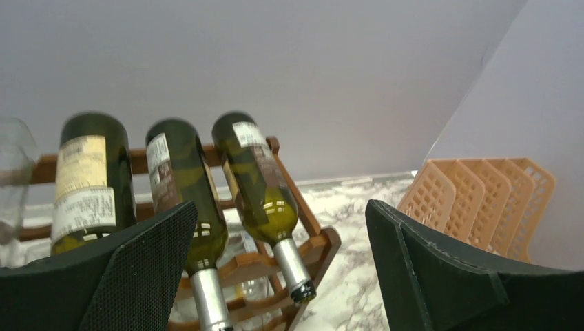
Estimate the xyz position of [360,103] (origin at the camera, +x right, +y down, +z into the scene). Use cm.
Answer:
(16.8, -16.8, 76.2)

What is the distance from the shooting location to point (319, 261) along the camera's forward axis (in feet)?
1.301

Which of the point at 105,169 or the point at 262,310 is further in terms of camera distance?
the point at 262,310

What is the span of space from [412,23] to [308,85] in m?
0.271

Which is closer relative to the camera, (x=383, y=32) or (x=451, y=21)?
(x=383, y=32)

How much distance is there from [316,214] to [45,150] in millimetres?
590

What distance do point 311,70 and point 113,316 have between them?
2.057ft

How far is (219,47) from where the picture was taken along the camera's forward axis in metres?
0.544

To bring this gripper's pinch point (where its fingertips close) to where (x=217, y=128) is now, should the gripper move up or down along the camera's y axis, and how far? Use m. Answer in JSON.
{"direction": "up", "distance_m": 0.080}

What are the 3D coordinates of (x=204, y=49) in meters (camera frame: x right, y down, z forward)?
(-0.164, -0.215, 0.537)

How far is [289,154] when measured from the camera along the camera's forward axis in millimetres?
788

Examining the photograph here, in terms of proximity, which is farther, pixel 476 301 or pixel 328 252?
pixel 328 252

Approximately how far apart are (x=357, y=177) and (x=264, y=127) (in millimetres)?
387

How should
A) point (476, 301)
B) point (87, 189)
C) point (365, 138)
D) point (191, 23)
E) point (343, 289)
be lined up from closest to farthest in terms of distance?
point (476, 301), point (87, 189), point (191, 23), point (343, 289), point (365, 138)

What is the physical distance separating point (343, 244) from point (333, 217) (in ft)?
0.279

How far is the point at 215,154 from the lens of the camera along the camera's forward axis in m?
0.464

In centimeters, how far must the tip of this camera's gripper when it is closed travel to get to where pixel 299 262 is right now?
20.8

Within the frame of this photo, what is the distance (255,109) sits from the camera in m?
0.660

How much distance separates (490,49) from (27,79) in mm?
1034

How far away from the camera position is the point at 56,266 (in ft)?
0.228

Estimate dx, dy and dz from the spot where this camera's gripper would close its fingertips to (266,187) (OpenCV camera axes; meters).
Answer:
(-0.029, 0.004, 0.223)

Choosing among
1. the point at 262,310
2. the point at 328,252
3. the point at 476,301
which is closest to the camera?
the point at 476,301

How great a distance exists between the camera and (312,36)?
0.598 metres

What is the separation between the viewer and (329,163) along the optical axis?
871 millimetres

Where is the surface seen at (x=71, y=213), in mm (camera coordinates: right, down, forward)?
(-212, 42, 279)

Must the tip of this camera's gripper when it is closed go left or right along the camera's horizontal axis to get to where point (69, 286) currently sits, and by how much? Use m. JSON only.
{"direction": "left", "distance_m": 0.041}

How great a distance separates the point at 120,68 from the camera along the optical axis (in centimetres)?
50.6
